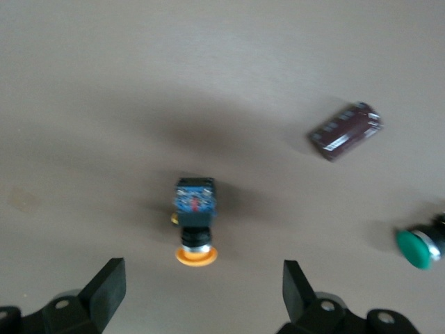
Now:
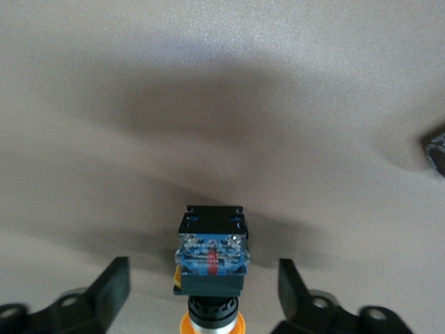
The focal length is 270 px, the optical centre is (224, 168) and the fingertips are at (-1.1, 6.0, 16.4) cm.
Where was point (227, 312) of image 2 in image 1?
[204, 237]
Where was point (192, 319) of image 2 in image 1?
[183, 243]
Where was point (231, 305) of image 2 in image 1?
[208, 235]
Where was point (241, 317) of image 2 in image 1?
[214, 248]
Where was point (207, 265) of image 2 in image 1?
[192, 206]
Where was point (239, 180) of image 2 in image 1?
[209, 162]
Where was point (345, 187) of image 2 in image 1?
[270, 164]
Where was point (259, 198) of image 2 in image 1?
[221, 173]
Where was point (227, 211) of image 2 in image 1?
[203, 179]
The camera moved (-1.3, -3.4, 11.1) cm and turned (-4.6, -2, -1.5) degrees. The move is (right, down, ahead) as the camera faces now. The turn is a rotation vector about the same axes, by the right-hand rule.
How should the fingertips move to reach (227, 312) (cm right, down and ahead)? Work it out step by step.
Same point in image 1: (204, 237)
Lens distortion: small
Without the rotation = (204, 237) rotated by (4.6, 2, 1.5) degrees = (212, 214)
Disparity in y = 214 - 312 = -98 px
Pixels from centre = 214 - 168 = 46 px
Depth = (focal length * move down - pixels from centre * move ahead) / disparity = (270 * (-3.4) - 46 * 11.1) / (-98) = (-918 - 510.6) / (-98) = -1428.6 / (-98) = 14.6 cm
Right of the camera = (x - centre x) * depth / focal length = (227 - 224) * 14.6 / 270 = 0.2 cm
Down from the camera = (y - centre y) * depth / focal length = (312 - 168) * 14.6 / 270 = 7.8 cm
Offset = (right, down, depth) - fingertips = (0.2, 7.8, 14.6) - (-1.1, 6.0, 16.4) = (1.3, 1.8, -1.8) cm
Between the fingers? maybe
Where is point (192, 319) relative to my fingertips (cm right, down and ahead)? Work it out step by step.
Same point in image 1: (183, 243)
Lens distortion: small
Without the rotation = (183, 243) rotated by (4.6, 2, 1.5) degrees = (192, 219)
Disparity in y = 219 - 319 = -100 px
Pixels from centre = 219 - 168 = 51 px
Depth = (focal length * move down - pixels from centre * move ahead) / disparity = (270 * (-3.4) - 51 * 11.1) / (-100) = (-918 - 566.1) / (-100) = -1484.1 / (-100) = 14.8 cm
Right of the camera = (x - centre x) * depth / focal length = (192 - 224) * 14.8 / 270 = -1.8 cm
Down from the camera = (y - centre y) * depth / focal length = (319 - 168) * 14.8 / 270 = 8.3 cm
Offset = (right, down, depth) - fingertips = (-1.8, 8.3, 14.8) - (-1.1, 6.0, 16.4) = (-0.7, 2.3, -1.6) cm
Between the fingers? no
